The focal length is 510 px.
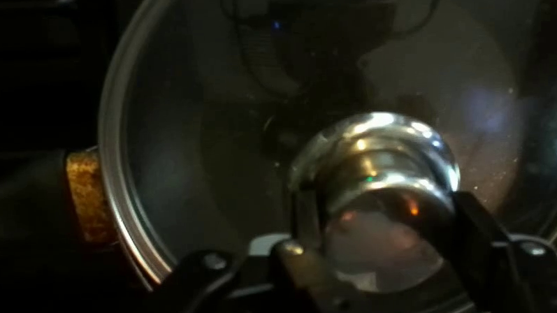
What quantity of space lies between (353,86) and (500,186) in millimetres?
67

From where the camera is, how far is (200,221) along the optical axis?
0.644 ft

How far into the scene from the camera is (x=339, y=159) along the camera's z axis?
160 millimetres

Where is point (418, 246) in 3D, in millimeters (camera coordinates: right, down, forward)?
(43, 27, 155)

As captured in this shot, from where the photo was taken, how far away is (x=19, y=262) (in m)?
0.289

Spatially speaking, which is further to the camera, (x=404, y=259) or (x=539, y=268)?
(x=404, y=259)

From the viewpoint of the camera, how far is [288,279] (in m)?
0.110

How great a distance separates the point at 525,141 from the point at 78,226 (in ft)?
0.565

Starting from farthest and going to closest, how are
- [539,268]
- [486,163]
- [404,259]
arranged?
[486,163], [404,259], [539,268]

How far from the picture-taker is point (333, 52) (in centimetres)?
17.1

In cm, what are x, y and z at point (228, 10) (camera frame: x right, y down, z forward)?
(-1.6, -4.7, 16.6)

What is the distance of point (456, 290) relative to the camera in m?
0.192

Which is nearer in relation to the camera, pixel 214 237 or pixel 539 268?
pixel 539 268

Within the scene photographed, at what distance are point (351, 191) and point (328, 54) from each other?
50 millimetres

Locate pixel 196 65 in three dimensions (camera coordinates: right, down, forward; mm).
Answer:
(-28, -31, 174)

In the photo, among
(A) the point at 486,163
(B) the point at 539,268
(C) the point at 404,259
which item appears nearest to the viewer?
(B) the point at 539,268

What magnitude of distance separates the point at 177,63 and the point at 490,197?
122mm

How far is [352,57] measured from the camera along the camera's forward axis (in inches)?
6.74

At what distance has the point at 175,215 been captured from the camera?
195 millimetres

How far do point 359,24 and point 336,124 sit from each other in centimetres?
3.3

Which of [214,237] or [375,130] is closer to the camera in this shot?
[375,130]

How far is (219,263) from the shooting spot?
116 millimetres

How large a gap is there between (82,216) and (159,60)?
0.074 meters
